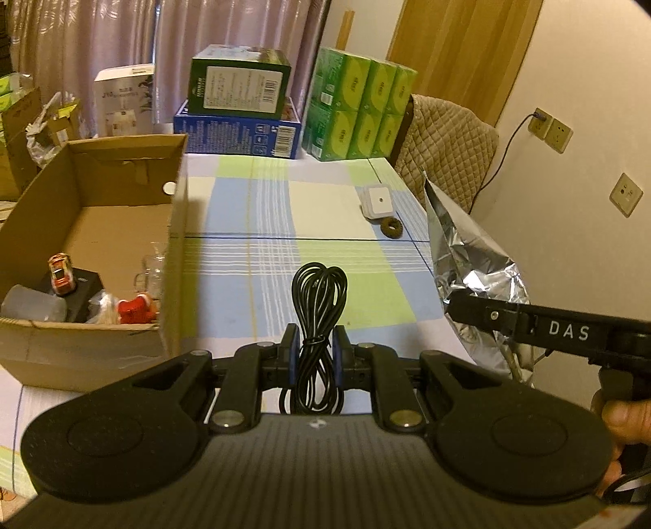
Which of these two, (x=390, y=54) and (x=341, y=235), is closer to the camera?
(x=341, y=235)

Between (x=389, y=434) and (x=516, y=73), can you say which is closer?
(x=389, y=434)

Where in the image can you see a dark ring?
[391,226]

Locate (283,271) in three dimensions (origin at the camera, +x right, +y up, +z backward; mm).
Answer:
(-49, -19, -429)

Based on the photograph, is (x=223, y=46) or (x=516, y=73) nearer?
(x=223, y=46)

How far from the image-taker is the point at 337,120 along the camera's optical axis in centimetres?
63.8

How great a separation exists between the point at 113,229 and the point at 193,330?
0.764 ft

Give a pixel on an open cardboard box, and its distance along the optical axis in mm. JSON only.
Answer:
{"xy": [101, 211], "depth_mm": 417}

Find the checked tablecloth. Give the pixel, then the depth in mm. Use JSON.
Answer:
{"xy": [252, 260], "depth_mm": 429}

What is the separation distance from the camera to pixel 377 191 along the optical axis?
0.558 m

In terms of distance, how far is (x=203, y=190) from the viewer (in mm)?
523

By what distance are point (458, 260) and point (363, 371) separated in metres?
0.130

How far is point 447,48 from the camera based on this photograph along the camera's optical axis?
0.681 m

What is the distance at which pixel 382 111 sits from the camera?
68.6 cm

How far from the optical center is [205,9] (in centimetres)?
102.9

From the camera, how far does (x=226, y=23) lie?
1138 mm

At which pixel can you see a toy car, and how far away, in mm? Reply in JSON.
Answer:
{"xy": [60, 274], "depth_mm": 245}

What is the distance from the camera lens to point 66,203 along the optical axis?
0.347 meters

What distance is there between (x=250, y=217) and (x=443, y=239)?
1.204 feet

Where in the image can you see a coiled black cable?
(321, 325)

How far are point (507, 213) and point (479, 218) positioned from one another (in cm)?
13.9

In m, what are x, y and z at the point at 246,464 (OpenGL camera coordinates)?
(-0.013, -0.038, -0.046)
